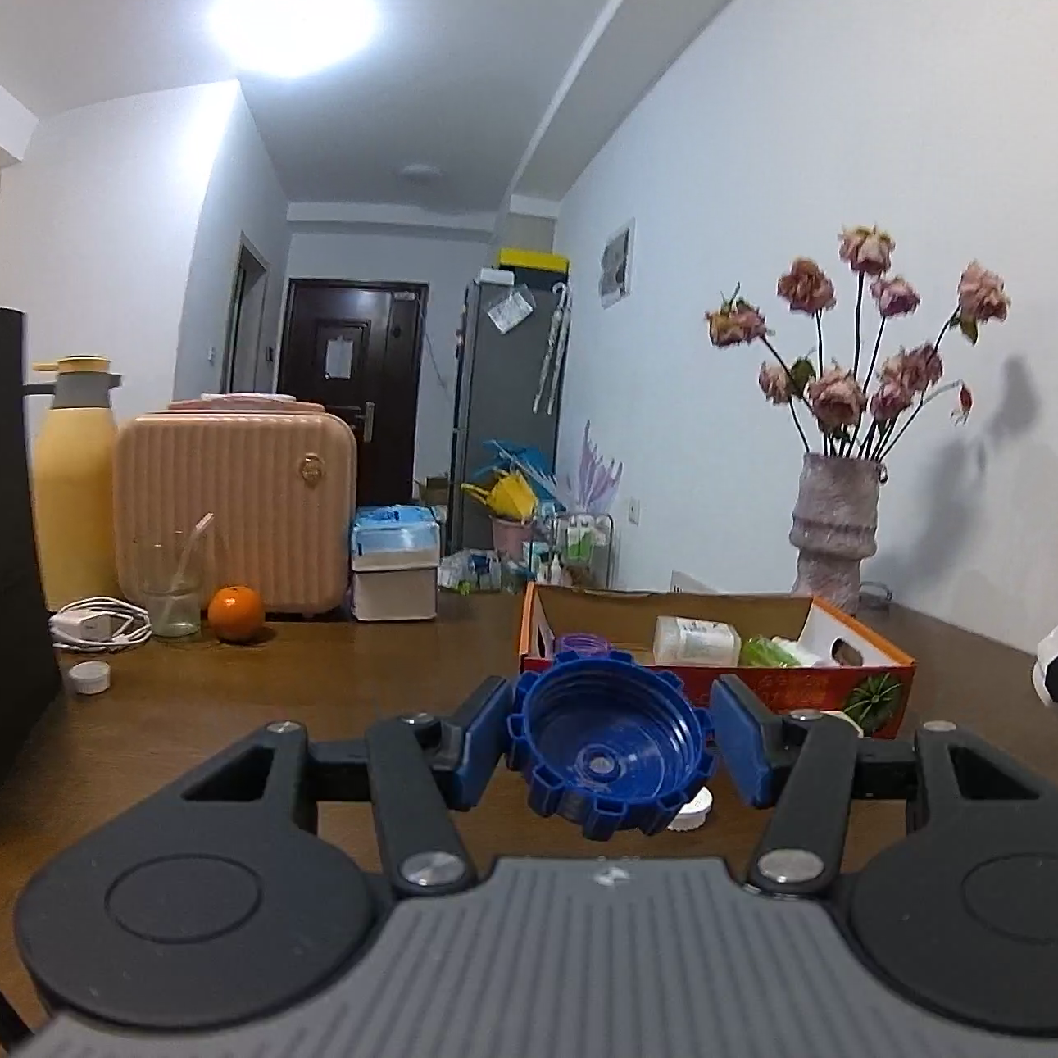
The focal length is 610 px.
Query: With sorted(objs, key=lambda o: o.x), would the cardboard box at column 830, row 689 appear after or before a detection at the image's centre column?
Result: After
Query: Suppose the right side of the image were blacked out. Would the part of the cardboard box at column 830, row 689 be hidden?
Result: Yes
